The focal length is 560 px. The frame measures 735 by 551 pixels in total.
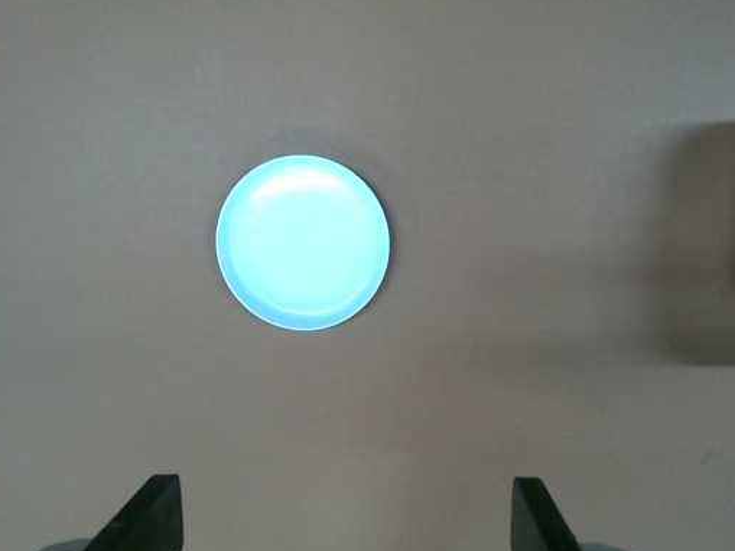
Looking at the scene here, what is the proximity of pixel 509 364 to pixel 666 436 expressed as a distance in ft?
0.65

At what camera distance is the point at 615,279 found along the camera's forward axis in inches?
23.22

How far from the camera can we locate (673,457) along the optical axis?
0.61 metres

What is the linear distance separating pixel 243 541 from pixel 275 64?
1.804ft

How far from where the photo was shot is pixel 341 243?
0.60 metres

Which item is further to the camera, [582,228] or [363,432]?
[363,432]

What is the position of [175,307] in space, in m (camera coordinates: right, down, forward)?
(-0.216, 0.037, 0.633)

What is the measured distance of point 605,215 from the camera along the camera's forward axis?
0.58 metres

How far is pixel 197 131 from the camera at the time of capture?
0.60 m

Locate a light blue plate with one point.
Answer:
[301,243]

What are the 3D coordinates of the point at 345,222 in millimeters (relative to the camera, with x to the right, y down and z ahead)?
(-23, -55, 599)

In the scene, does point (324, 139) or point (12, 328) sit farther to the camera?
point (12, 328)

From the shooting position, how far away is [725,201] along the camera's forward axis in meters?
0.57

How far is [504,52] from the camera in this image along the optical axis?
0.57 metres

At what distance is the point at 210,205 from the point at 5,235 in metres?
0.24

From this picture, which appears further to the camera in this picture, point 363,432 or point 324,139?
point 363,432

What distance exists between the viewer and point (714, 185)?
0.57 meters

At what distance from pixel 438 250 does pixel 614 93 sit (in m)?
0.24
